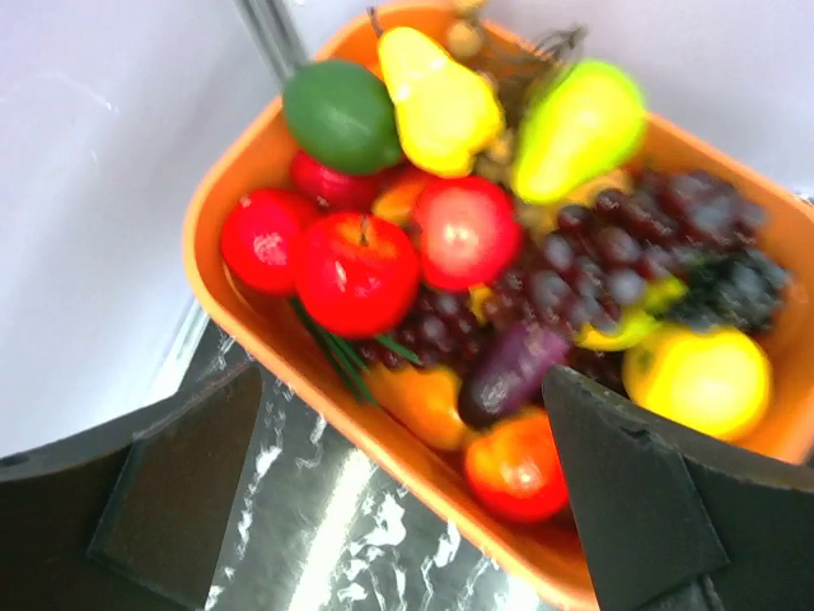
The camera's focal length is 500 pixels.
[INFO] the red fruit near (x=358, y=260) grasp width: 7.4 cm
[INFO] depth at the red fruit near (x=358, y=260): 28.3 cm
